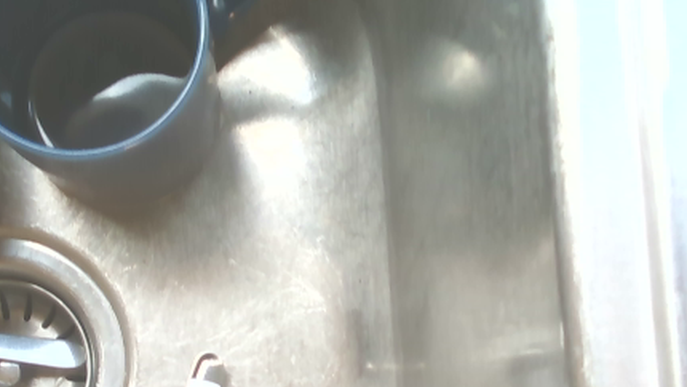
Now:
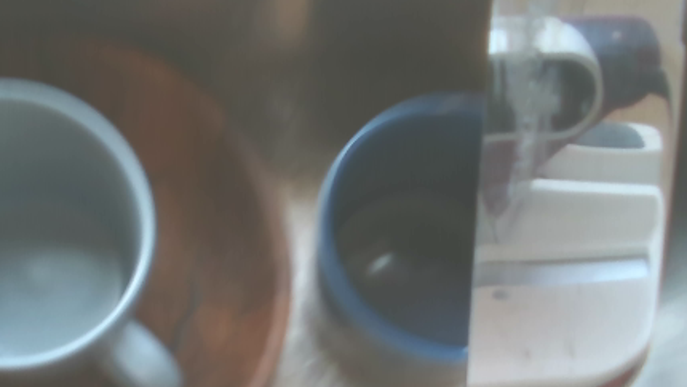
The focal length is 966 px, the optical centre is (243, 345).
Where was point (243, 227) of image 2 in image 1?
out of view
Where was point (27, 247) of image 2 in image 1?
out of view
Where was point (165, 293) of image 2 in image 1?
out of view
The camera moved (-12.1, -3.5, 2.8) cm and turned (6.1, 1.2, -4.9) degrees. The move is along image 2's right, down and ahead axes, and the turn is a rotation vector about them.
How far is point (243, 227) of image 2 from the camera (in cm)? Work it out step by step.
In image 1: out of view, so can't triangulate
Depth by eye ≈ 36.3 cm
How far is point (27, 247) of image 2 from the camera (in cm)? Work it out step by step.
In image 1: out of view, so can't triangulate
Depth by eye ≈ 36.5 cm
